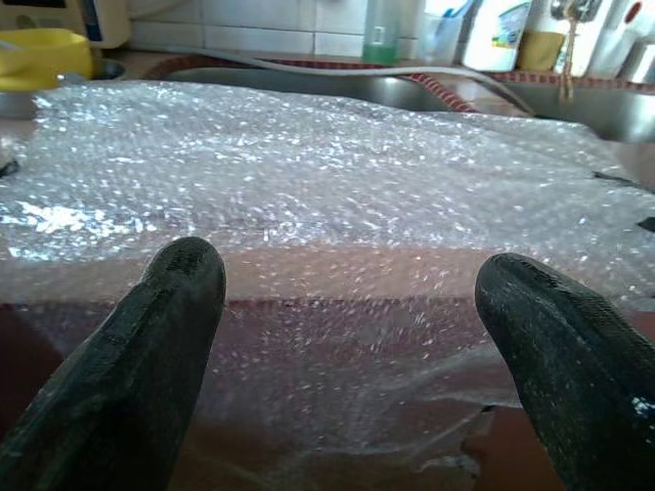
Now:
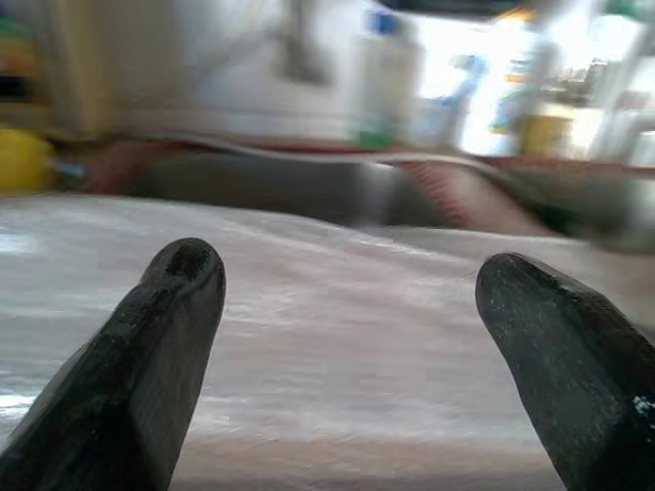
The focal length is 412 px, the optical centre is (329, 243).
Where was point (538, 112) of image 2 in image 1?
[539, 27]
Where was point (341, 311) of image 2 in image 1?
[398, 160]
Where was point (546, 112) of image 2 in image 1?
[546, 27]
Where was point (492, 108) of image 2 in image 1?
[494, 23]
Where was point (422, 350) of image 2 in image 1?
[468, 186]
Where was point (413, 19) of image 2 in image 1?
out of view
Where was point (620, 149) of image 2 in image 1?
[614, 66]
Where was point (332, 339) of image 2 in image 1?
[394, 177]
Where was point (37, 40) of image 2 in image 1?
out of view
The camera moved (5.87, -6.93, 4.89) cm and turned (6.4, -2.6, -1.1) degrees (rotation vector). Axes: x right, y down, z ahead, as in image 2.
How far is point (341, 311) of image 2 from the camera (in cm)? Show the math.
Same point in image 1: (398, 160)
Lens distortion: small
With the camera's turn undone = (398, 160) rotated by (-6.4, 2.6, 1.1) degrees = (417, 208)
Disparity in y = 208 - 311 = -103 px
Pixels from centre = 208 - 243 = -35 px
Depth = (focal length × move down - pixels from centre × move ahead) / disparity = (412 × (-6.93) - (-35) × 4.89) / (-103) = (-2855.16 - (-171.15)) / (-103) = -2684.01 / (-103) = 26.1 cm
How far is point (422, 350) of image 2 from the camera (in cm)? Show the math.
Same point in image 1: (468, 186)
Lens distortion: small
With the camera's turn undone = (468, 186) rotated by (-6.4, 2.6, 1.1) degrees = (488, 235)
Disparity in y = 235 - 350 = -115 px
Pixels from centre = 235 - 243 = -8 px
Depth = (focal length × move down - pixels from centre × move ahead) / disparity = (412 × (-6.93) - (-8) × 4.89) / (-115) = (-2855.16 - (-39.12)) / (-115) = -2816.04 / (-115) = 24.5 cm
